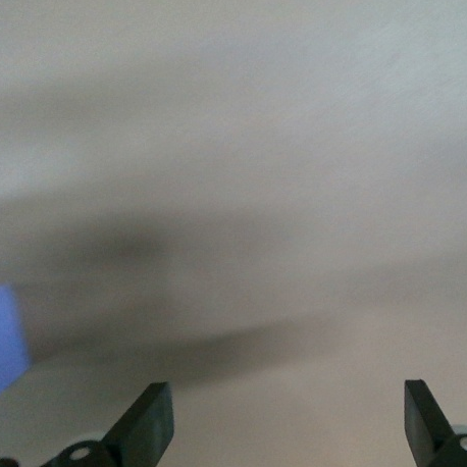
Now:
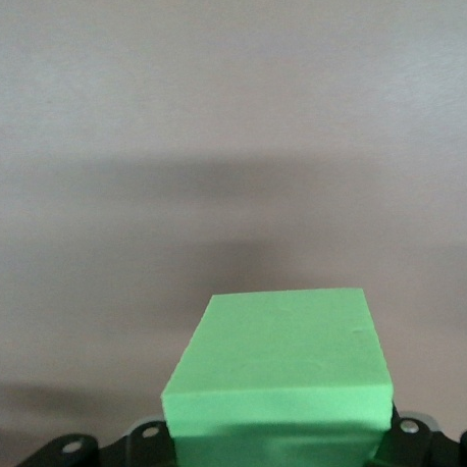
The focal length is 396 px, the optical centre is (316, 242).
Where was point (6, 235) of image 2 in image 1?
[97, 212]
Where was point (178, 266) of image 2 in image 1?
[318, 200]
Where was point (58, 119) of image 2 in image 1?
[151, 48]
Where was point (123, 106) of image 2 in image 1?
[231, 15]
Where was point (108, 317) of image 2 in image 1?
[238, 287]
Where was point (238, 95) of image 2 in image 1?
out of view
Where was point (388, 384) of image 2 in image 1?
moved
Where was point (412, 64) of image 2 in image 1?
out of view
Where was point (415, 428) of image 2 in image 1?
on the gripper
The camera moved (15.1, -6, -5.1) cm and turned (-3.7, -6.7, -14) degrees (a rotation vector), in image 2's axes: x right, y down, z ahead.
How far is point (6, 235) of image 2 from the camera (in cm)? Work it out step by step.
Match in image 1: (97, 212)
Lens distortion: small
Without the rotation = (97, 212) rotated by (3.7, 6.7, 14) degrees = (168, 144)
Disparity in x = 168 - 6 = 162 px
Pixels from centre = 168 - 316 = -148 px
Depth = (focal length * move right - pixels from centre * move ahead) / disparity = (396 * 15.1 - (-148) * (-5.1)) / 162 = (5979.6 - 754.8) / 162 = 5224.8 / 162 = 32.3 cm
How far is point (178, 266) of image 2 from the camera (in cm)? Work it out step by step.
Match in image 1: (318, 200)
Lens distortion: small
Without the rotation = (318, 200) rotated by (3.7, 6.7, 14) degrees = (378, 181)
Disparity in x = 378 - 178 = 200 px
Pixels from centre = 378 - 316 = 62 px
Depth = (focal length * move right - pixels from centre * move ahead) / disparity = (396 * 15.1 - 62 * (-5.1)) / 200 = (5979.6 - (-316.2)) / 200 = 6295.8 / 200 = 31.5 cm
